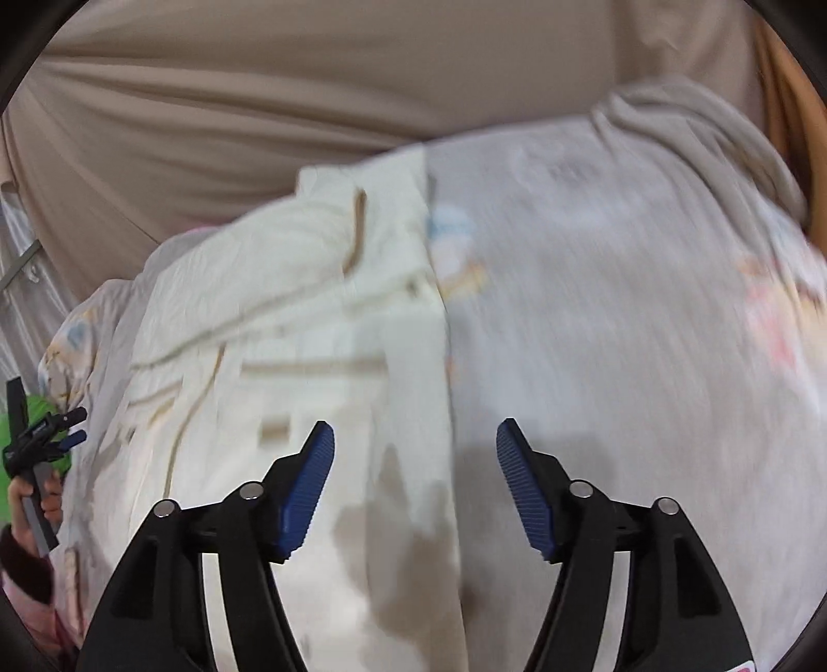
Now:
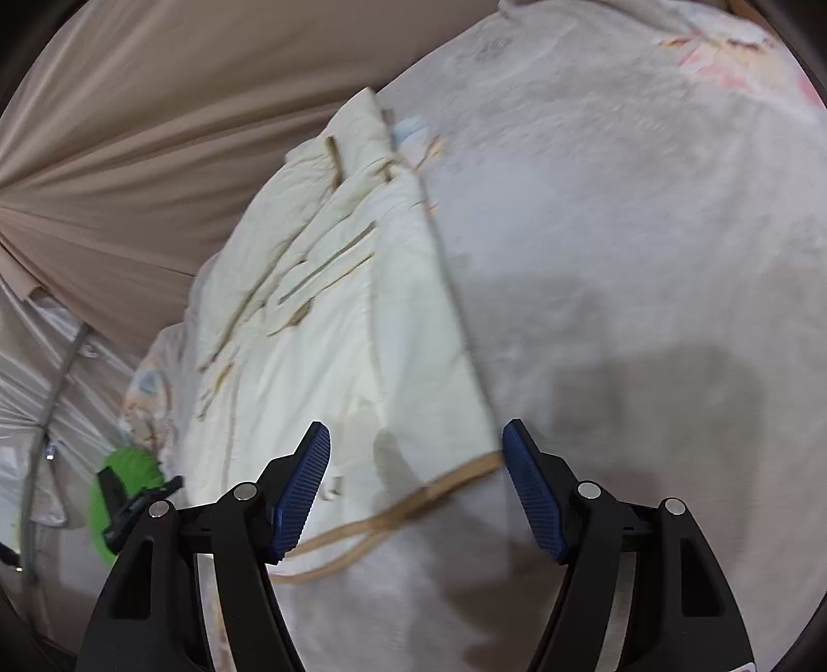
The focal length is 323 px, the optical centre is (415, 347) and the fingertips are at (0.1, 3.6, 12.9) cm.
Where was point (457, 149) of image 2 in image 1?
[500, 295]
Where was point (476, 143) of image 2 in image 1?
[524, 301]
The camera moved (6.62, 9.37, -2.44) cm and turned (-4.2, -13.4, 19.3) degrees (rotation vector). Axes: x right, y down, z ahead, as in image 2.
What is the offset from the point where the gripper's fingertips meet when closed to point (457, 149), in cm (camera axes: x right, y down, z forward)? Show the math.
Same point in image 1: (500, 295)
Lens distortion: noticeable, but triangulation still works here
Without the rotation = (500, 295) rotated by (4.2, 13.4, -19.3) degrees = (559, 223)
Parallax in x = 559 - 457 = 102 px
Pixels from centre = 559 - 415 = 144 px
Depth = (focal length · move right - pixels from centre · move ahead) / parallax = (323 · 6.62 - 144 · (-2.44)) / 102 = (2138.26 - (-351.36)) / 102 = 2489.62 / 102 = 24.4 cm
Right of the camera ≈ 3.7 cm
Down from the camera ≈ -17.5 cm
From the fingertips = (right, down, depth) - fingertips = (3.7, -17.5, 24.4) - (0.1, 3.6, 12.9) = (3.6, -21.1, 11.5) cm
Would closing now pinch that exact spot? no
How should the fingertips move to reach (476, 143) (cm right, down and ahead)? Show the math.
Same point in image 1: (524, 301)
Lens distortion: noticeable, but triangulation still works here
Without the rotation = (524, 301) rotated by (4.2, 13.4, -19.3) degrees = (589, 219)
Parallax in x = 589 - 476 = 113 px
Pixels from centre = 589 - 415 = 174 px
Depth = (focal length · move right - pixels from centre · move ahead) / parallax = (323 · 6.62 - 174 · (-2.44)) / 113 = (2138.26 - (-424.56)) / 113 = 2562.82 / 113 = 22.7 cm
Right of the camera ≈ 5.1 cm
Down from the camera ≈ -17.1 cm
From the fingertips = (right, down, depth) - fingertips = (5.1, -17.1, 22.7) - (0.1, 3.6, 12.9) = (5.0, -20.7, 9.8) cm
Would closing now pinch that exact spot? no
